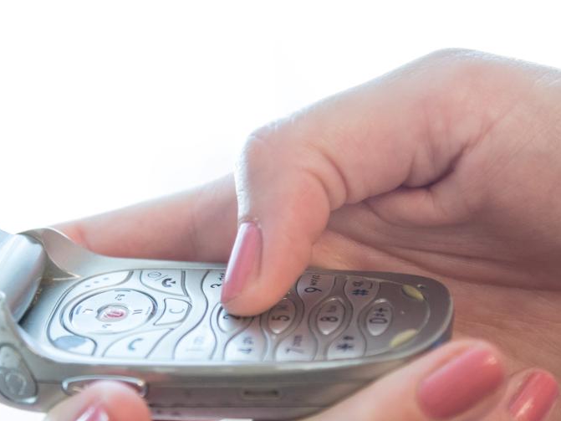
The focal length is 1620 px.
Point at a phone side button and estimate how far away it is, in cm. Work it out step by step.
Pixel: (93, 378)
Edge pixels: (60, 383), (146, 384)
Apparent size = √((146 - 60)² + (384 - 383)²) = 86 px
Physical size ≈ 1.3 cm
Distance = focal length · physical size / apparent size = 1620 · 1.3 / 86 = 24.5 cm
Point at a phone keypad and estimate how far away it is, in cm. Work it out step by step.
Pixel: (225, 335)
Edge pixels: (50, 322), (427, 316)
Apparent size = √((427 - 50)² + (322 - 316)²) = 377 px
Physical size ≈ 6.0 cm
Distance = focal length · physical size / apparent size = 1620 · 6.0 / 377 = 25.8 cm
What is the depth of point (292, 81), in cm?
37.7
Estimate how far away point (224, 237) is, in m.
0.32
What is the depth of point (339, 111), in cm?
28.3
